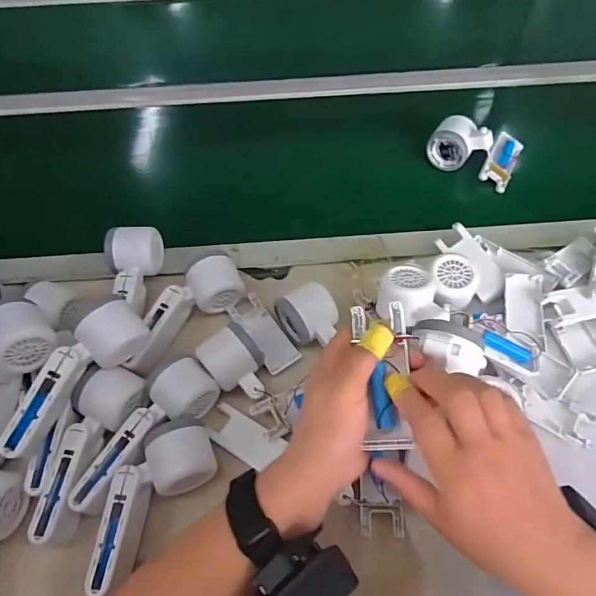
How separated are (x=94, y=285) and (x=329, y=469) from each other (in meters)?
0.386

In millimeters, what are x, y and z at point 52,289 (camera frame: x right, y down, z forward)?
(-272, -8, 508)

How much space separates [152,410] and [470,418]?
0.994ft

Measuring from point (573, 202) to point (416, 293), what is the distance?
0.489 meters

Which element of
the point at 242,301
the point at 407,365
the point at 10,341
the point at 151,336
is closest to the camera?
the point at 407,365

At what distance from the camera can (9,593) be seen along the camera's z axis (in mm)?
393

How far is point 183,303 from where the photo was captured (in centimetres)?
51.1

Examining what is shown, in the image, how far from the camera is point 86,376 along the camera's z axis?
17.77 inches

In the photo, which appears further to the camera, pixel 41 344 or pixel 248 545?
pixel 41 344

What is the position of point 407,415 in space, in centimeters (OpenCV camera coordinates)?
(7.2, 7.8, 29.2)

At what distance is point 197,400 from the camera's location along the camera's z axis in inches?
17.73

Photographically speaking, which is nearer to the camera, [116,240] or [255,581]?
[255,581]

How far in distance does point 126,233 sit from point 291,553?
0.396 metres

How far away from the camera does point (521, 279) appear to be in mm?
499

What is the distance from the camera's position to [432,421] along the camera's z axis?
281 mm

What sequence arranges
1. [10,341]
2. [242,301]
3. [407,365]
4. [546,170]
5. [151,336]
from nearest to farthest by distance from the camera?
[407,365], [10,341], [151,336], [242,301], [546,170]

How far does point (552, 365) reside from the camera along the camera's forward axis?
0.450 meters

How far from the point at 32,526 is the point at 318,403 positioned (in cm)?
28.7

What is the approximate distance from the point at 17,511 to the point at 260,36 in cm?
144.9

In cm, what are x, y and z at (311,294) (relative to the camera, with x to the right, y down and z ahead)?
(1.5, -0.3, 49.5)

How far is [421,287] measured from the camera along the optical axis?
0.463 metres

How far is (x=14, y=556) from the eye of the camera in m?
0.404

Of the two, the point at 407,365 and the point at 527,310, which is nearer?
the point at 407,365
